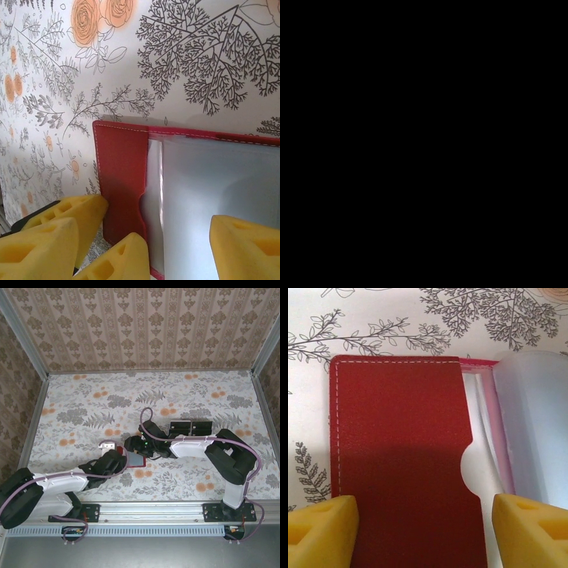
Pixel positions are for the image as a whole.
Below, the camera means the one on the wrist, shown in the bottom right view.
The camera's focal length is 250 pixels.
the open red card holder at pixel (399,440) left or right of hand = Left.
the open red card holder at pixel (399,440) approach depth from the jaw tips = 19 millimeters.
